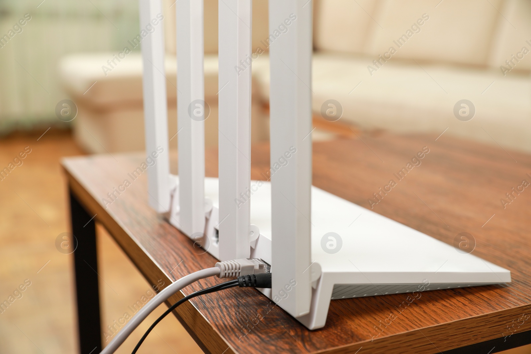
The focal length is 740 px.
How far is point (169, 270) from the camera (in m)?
0.539
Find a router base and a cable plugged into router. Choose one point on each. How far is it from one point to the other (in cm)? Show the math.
Router base: pixel (357, 252), depth ≈ 49.4 cm
Cable plugged into router: pixel (242, 267), depth ≈ 49.3 cm
Gap across the image ≈ 7.8 cm
Depth gap = 49.4 - 49.3 = 0.1 cm
Total distance = √(gap across the image² + depth gap²) = √(7.8² + 0.1²) = 7.8 cm
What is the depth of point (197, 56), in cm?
54.3
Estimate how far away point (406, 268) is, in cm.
48.4
